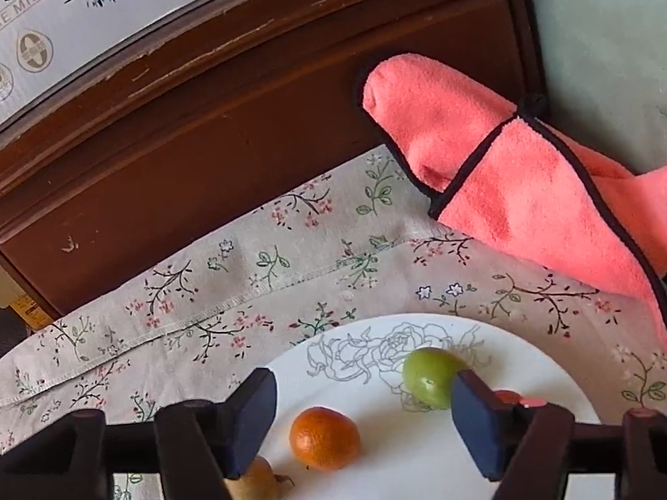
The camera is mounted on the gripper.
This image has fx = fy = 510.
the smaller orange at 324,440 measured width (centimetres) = 3
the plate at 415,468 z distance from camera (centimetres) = 22
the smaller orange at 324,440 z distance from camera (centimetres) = 22
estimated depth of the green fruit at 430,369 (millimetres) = 228
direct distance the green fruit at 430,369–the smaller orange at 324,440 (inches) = 2
